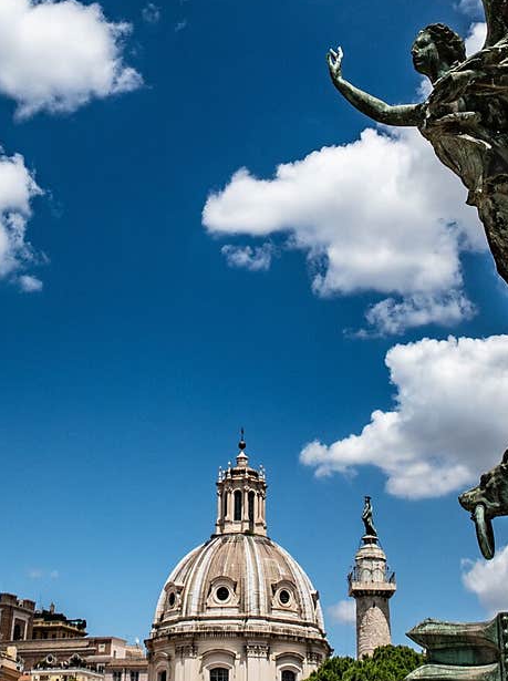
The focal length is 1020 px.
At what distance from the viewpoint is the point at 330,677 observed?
152 ft

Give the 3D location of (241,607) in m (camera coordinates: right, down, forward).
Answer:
(-0.97, 20.18, 77.27)

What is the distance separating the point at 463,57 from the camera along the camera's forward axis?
11.1 meters

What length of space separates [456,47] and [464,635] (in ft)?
19.8

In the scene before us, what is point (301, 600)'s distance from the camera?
80030 millimetres

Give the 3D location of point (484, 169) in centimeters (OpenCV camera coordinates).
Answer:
(228, -170, 1033)

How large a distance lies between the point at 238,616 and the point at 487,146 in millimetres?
70064

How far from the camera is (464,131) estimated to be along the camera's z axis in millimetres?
10419

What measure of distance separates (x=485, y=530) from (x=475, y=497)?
0.32m

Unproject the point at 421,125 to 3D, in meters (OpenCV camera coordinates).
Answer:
(1.75, -2.26, 10.89)

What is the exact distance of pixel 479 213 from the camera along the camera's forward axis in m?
10.5

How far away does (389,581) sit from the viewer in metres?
74.9

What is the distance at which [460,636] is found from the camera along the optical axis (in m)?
9.25

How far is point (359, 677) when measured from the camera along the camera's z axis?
144 feet

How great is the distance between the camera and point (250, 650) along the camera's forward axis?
7525cm

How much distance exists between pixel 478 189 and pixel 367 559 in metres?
68.2
